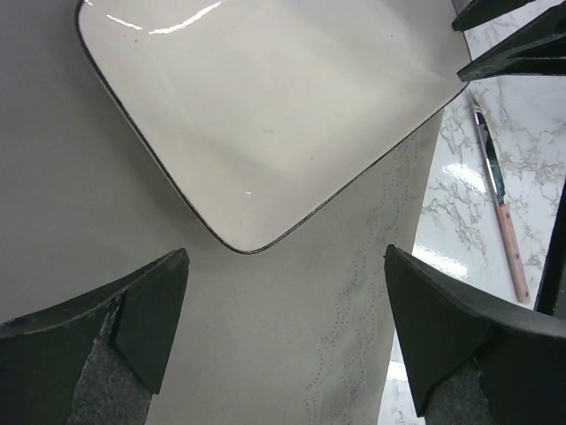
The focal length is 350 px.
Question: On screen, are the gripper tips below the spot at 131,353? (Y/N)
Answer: N

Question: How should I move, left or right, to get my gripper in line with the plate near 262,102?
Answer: left

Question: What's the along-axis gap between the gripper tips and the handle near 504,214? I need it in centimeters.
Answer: 14.1 centimeters

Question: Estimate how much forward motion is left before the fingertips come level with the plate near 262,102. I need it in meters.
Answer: 0.113 meters

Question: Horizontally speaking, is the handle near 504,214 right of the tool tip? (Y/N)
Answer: Y

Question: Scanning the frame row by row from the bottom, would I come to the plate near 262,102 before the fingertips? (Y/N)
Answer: N

